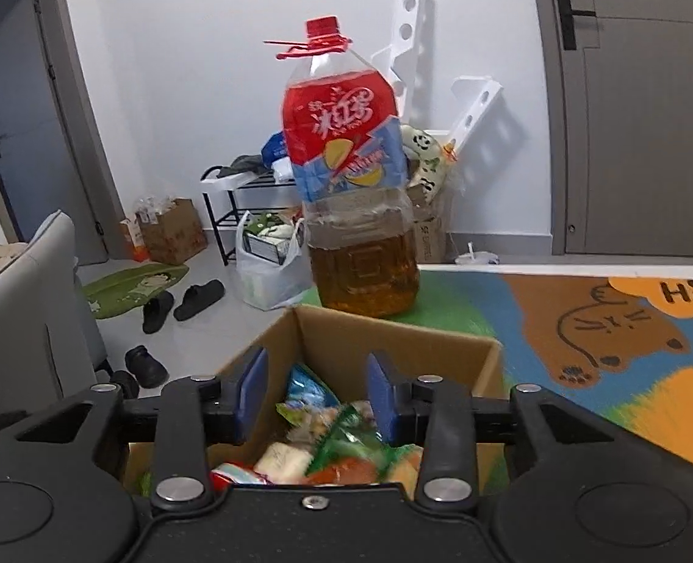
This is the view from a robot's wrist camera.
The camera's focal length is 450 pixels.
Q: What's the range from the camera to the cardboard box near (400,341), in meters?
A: 0.287
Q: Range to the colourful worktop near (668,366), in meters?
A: 0.320
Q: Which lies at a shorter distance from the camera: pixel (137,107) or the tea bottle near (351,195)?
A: tea bottle near (351,195)
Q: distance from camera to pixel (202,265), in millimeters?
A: 2384
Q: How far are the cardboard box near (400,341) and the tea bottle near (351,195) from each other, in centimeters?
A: 16.9
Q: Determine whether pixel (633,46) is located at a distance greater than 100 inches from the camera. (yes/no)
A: No
